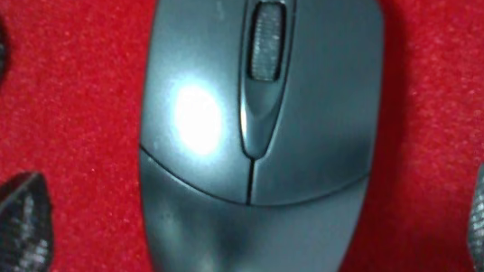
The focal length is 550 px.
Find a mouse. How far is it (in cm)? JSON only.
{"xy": [265, 61], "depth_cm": 12.9}
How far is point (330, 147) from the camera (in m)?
0.127
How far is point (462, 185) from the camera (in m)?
0.162
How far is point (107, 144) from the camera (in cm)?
16.5
